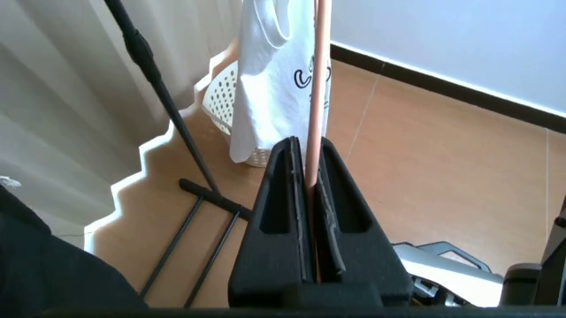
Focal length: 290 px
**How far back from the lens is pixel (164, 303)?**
95.0 centimetres

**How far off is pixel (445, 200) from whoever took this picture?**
110.8 centimetres

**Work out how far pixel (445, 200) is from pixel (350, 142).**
43.2 centimetres

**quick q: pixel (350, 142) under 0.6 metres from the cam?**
No

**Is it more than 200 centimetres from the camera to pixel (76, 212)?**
No

